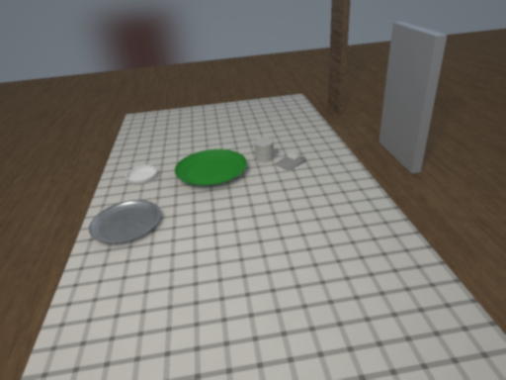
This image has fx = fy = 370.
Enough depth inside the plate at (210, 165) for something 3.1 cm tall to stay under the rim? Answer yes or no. no
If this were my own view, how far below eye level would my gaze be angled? 32°
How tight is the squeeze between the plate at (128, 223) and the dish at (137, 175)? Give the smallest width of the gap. 8.2 cm
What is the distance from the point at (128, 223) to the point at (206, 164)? 28.1 cm
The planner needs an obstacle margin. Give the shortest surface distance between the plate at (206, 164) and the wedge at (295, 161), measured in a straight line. 7.2 cm
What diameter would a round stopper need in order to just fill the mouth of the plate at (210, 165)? 18.2 cm
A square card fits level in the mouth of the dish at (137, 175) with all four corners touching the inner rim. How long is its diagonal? 7.5 cm
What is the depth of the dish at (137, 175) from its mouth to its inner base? 1.3 cm
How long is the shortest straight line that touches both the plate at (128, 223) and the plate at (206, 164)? 9.4 cm
